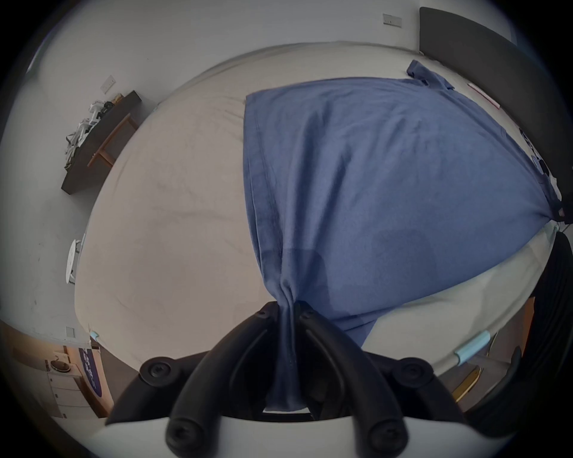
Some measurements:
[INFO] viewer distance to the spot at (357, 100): 22.4 cm.
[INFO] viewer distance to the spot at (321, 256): 14.8 cm.
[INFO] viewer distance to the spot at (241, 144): 22.6 cm.
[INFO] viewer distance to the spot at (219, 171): 21.1 cm.
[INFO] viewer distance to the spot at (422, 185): 15.5 cm.
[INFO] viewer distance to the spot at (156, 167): 27.5 cm.
